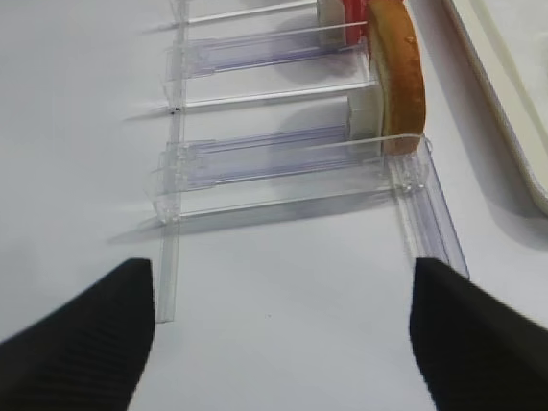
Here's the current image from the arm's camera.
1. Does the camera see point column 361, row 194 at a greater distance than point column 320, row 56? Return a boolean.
false
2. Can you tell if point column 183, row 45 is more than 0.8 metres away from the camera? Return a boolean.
false
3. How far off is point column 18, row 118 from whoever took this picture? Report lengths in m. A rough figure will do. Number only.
0.44
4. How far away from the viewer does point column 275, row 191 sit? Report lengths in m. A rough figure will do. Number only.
0.37
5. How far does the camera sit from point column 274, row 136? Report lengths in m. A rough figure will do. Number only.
0.40
